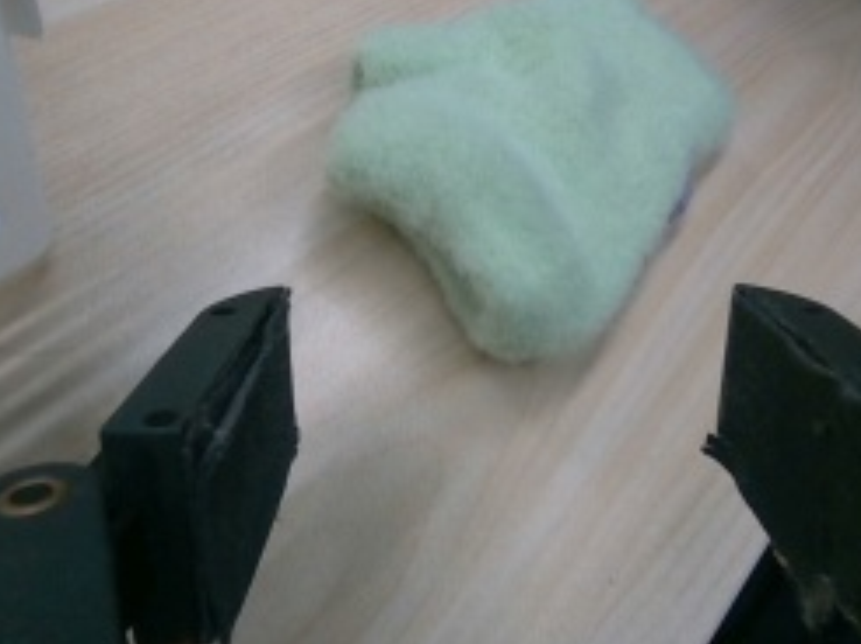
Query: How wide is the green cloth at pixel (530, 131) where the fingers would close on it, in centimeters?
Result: approx. 7.7 centimeters
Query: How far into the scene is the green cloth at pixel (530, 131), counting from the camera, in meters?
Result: approx. 0.164 meters
